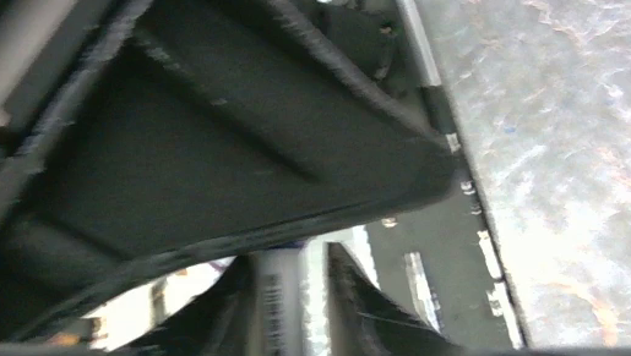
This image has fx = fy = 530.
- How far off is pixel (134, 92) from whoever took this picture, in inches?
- The depth is 3.8 in.
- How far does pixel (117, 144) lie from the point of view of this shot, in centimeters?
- Estimated at 9.4 cm.
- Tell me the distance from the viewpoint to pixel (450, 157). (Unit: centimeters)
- It's 12.5 cm away.
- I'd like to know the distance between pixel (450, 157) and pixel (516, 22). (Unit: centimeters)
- About 22.7 cm, straight-line.
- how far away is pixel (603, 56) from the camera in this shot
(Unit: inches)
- It's roughly 10.7 in from the lens.
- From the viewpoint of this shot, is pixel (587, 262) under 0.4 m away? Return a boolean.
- True
